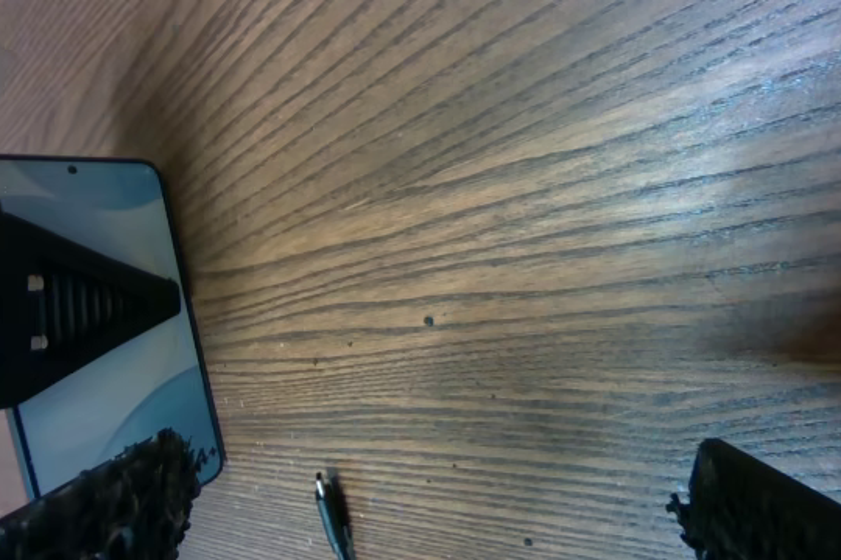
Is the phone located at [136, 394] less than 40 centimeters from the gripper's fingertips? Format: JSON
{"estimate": true}

